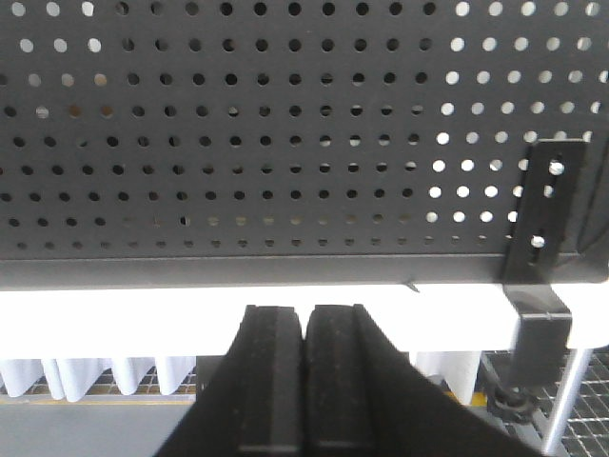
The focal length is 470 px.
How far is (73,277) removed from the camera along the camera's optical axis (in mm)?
292

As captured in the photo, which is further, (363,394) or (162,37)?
(162,37)

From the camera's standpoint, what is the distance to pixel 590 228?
27.9cm

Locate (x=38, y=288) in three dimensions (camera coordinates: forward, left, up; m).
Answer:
(0.295, 0.163, -0.047)

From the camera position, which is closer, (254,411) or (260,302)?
(254,411)

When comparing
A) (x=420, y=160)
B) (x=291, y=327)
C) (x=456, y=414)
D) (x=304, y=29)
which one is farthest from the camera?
(x=420, y=160)

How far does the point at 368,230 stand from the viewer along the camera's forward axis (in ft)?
0.92

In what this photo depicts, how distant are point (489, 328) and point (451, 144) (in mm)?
112

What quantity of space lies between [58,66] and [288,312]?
0.20m

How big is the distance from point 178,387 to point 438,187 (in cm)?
114.9

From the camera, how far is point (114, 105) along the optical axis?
0.25m

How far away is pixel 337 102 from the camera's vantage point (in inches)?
9.65

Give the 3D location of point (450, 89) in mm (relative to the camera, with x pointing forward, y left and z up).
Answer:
(242, -75, 63)

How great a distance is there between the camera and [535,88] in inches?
9.48

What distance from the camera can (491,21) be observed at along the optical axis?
22.8 cm

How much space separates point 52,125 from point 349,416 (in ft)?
0.78

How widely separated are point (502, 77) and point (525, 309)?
0.431ft

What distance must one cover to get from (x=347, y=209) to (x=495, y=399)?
165 millimetres

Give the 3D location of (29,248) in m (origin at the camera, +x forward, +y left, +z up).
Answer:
(0.283, 0.162, -0.021)

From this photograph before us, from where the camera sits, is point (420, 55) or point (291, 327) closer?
point (291, 327)

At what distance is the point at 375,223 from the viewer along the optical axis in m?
0.28

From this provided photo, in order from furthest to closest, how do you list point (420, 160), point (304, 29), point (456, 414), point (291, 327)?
point (420, 160)
point (304, 29)
point (291, 327)
point (456, 414)

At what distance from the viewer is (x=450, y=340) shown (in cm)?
28.0
